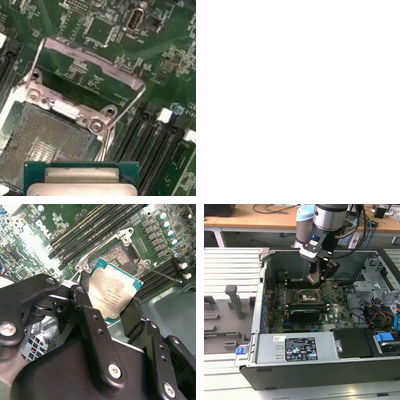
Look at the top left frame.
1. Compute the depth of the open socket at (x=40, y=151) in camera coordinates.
approx. 10.5 in
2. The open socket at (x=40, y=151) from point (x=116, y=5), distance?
approx. 4.4 in
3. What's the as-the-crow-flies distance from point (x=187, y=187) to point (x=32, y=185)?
approx. 6.5 in
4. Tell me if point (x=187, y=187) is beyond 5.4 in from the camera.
yes
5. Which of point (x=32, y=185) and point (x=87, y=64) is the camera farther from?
point (x=87, y=64)
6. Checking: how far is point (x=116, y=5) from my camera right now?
approx. 10.4 in
